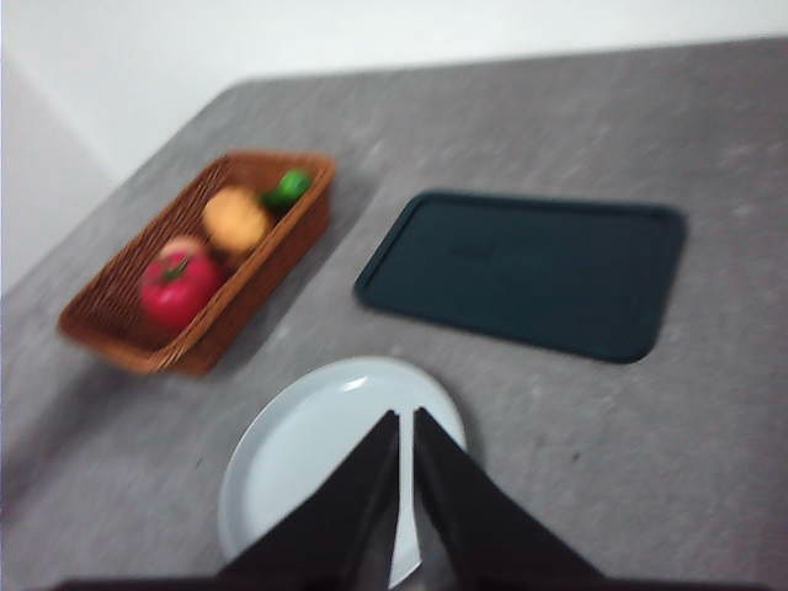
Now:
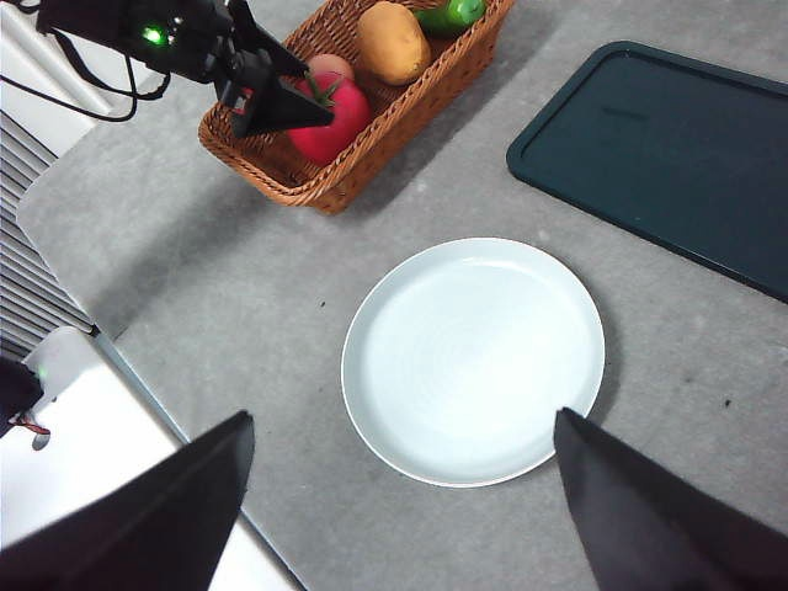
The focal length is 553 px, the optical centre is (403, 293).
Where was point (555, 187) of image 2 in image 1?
[399, 308]
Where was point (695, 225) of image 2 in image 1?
[513, 315]
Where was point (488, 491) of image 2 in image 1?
out of view
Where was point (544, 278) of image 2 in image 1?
[403, 386]
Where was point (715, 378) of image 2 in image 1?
[559, 436]
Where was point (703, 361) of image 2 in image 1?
[546, 424]
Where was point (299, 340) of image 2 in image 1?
[177, 506]
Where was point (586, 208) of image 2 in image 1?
[427, 320]
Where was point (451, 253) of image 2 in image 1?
[317, 382]
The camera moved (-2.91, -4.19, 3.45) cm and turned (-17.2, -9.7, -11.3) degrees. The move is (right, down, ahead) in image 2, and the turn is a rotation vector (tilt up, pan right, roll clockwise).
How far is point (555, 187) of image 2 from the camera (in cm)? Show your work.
Same point in image 1: (399, 308)
Lens distortion: small
With the camera's turn undone = (399, 308) rotated by (17.2, 9.7, 11.3) degrees = (509, 146)
Parallax in x = 509 - 555 = -46 px
Pixels from centre = 509 - 403 = 106 px
Depth = (focal length * move right - pixels from centre * move ahead) / parallax = (553 * (-2.91) - 106 * 3.45) / (-46) = (-1609.23 - 365.7) / (-46) = -1974.93 / (-46) = 42.9 cm
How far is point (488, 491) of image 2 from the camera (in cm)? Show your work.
Same point in image 1: out of view, so can't triangulate
Depth: about 35.1 cm
